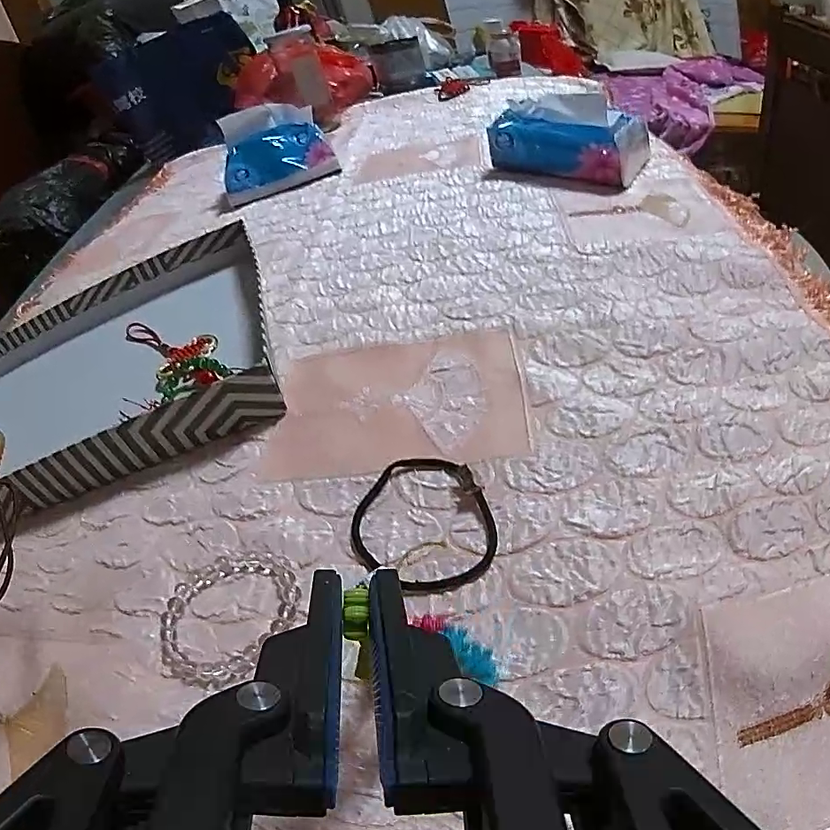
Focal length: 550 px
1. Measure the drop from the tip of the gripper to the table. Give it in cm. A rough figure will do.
The fingertips are 8 centimeters off the table.
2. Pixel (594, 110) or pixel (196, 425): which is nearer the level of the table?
Of pixel (594, 110) and pixel (196, 425), pixel (196, 425) is lower.
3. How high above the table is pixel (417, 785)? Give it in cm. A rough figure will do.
Relative to the table, the height of pixel (417, 785) is 12 centimeters.
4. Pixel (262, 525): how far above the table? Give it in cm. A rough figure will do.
Measured up from the table, pixel (262, 525) is at 0 centimeters.
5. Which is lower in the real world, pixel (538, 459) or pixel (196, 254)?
Of pixel (538, 459) and pixel (196, 254), pixel (538, 459) is lower.
